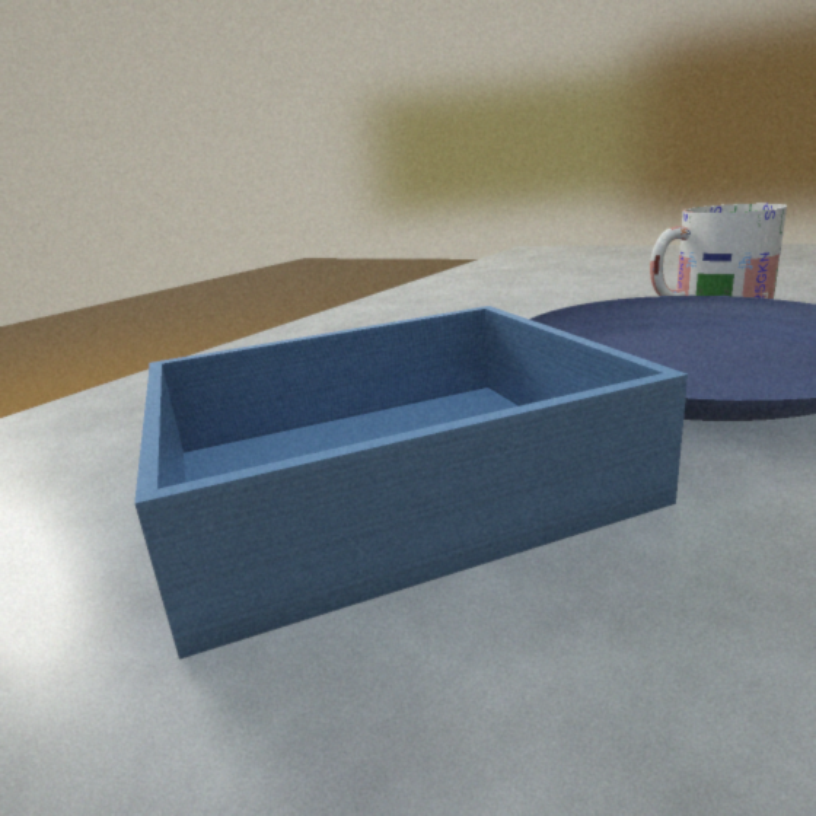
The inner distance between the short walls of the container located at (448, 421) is 7.2 inches.
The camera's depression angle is 21 deg.
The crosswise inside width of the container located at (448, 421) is 5.8 inches.
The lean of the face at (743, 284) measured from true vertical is 0 deg.
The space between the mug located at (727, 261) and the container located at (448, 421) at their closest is 8.0 inches.
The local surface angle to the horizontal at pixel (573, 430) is 90 deg.
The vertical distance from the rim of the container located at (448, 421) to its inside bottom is 2.0 inches.
